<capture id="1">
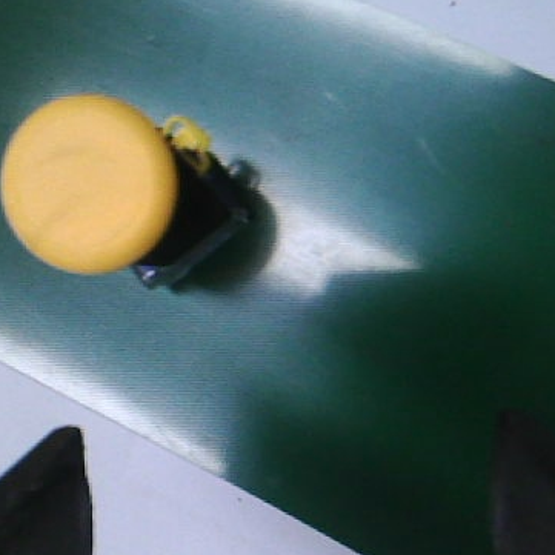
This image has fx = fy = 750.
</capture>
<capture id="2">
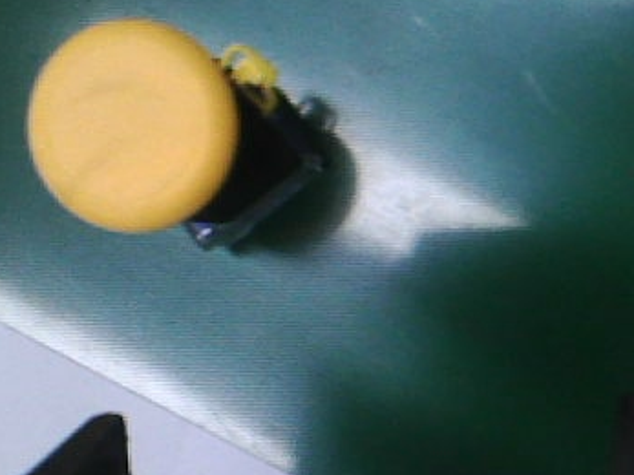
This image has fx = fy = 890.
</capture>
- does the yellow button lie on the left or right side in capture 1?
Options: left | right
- left
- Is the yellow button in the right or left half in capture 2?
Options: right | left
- left
